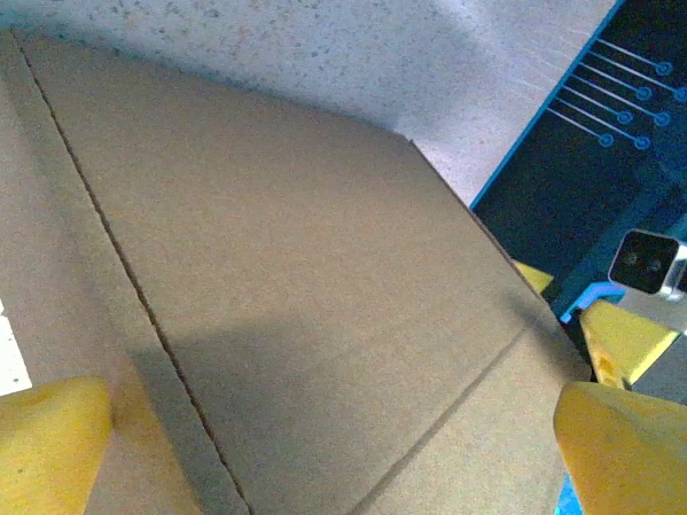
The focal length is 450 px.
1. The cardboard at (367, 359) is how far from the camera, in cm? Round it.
Approximately 13 centimetres.
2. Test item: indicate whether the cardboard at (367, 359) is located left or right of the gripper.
That's right.
